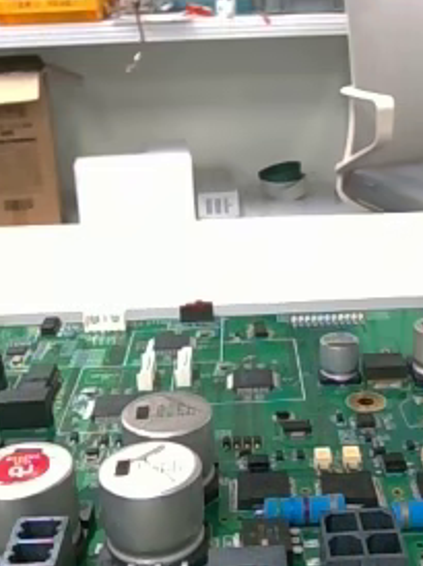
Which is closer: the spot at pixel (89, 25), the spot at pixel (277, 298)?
the spot at pixel (277, 298)

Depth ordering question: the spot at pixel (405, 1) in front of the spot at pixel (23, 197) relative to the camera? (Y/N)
Y

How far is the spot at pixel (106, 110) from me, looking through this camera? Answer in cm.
Depth: 279 centimetres.

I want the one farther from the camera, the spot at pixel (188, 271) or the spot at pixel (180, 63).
The spot at pixel (180, 63) lies farther out.

